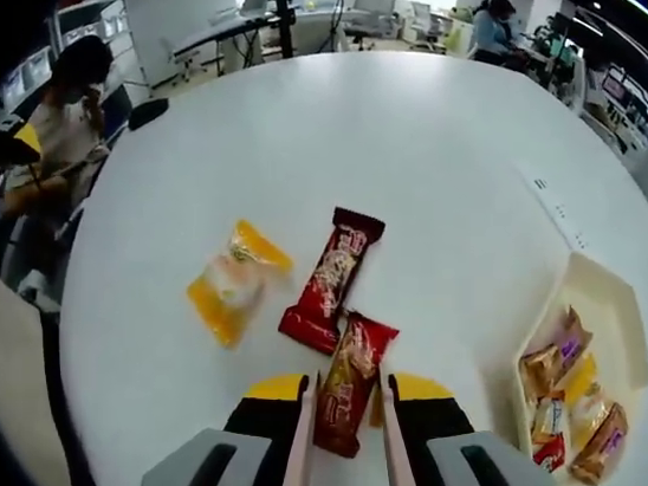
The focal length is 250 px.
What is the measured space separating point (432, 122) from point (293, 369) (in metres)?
0.303

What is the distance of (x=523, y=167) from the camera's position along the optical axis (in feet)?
0.730

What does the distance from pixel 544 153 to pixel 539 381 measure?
329 mm

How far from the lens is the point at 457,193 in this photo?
20.0 centimetres

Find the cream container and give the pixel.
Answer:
(610, 322)

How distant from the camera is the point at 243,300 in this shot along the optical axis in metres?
0.148

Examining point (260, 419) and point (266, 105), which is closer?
point (260, 419)

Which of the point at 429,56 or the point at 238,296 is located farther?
the point at 429,56

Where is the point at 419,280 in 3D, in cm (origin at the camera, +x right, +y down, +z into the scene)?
(6.4, 2.5, 16.0)

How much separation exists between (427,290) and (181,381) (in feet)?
0.597

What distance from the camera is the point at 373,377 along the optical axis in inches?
4.57

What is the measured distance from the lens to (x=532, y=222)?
0.588 ft

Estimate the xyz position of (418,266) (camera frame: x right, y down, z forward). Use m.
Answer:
(0.066, 0.016, 0.165)

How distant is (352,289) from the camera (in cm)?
16.1

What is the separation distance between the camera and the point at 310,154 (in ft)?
0.775

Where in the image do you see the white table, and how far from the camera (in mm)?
(439, 180), 209 mm

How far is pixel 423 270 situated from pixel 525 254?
10.2 centimetres

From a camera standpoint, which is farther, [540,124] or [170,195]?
[540,124]

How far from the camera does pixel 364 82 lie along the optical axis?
0.337 metres
